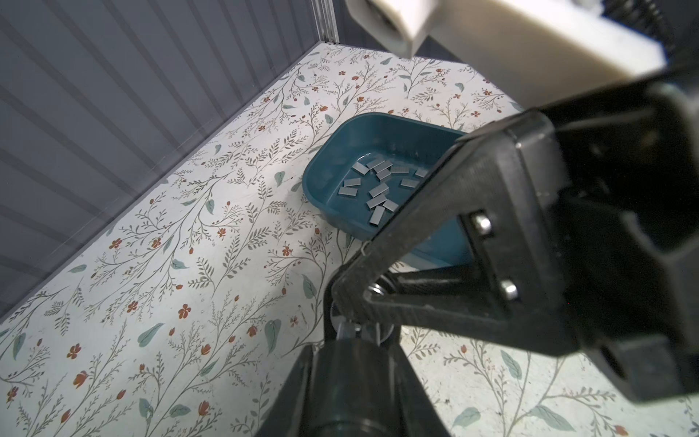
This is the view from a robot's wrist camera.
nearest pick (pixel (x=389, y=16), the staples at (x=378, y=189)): Pixel (x=389, y=16)
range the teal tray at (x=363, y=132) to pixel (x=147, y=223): 14.7 in
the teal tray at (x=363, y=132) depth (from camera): 14.3 in
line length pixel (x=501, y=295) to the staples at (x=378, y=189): 10.8 in
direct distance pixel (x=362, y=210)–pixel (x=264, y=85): 17.9 in
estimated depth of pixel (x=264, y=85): 23.7 in
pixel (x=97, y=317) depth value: 12.8 in
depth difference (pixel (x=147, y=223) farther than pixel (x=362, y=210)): 2.4 in
